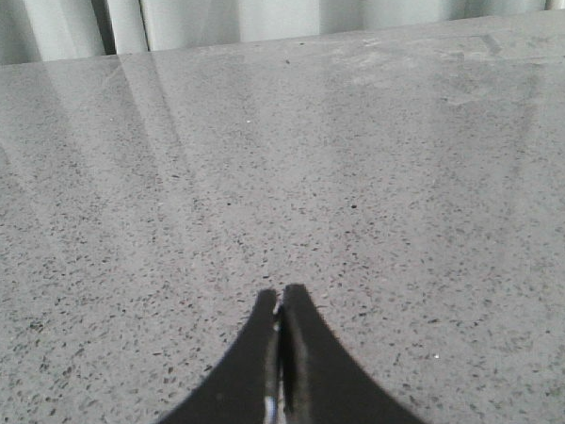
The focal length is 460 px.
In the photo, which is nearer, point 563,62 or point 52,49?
point 563,62

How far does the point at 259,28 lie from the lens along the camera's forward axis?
2.029 feet

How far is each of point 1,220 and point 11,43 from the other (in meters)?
0.467

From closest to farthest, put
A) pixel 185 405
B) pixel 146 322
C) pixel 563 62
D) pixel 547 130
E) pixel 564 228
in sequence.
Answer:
pixel 185 405, pixel 146 322, pixel 564 228, pixel 547 130, pixel 563 62

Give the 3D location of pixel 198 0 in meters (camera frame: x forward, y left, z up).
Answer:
(0.598, 0.110, 0.275)

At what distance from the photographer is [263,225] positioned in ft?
0.844

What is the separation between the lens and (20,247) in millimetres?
262

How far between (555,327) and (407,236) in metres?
0.076

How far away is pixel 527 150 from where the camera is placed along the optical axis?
0.984ft

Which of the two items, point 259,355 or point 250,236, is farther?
point 250,236

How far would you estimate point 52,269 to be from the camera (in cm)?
24.2

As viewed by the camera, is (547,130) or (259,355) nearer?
(259,355)

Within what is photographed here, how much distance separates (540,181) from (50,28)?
60.5 cm

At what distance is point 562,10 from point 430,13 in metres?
0.164

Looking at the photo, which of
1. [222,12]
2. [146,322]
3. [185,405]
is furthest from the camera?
[222,12]

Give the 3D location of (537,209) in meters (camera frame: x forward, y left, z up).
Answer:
(0.247, -0.134, 0.001)

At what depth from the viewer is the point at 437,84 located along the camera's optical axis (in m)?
0.414

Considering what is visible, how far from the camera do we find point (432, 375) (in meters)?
0.171

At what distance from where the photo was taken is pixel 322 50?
0.545 meters

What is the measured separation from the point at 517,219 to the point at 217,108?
0.883ft

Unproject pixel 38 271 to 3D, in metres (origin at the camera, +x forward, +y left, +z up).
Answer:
(0.242, 0.126, -0.031)

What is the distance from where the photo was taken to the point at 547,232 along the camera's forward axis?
23.1cm

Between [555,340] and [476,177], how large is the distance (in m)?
0.122
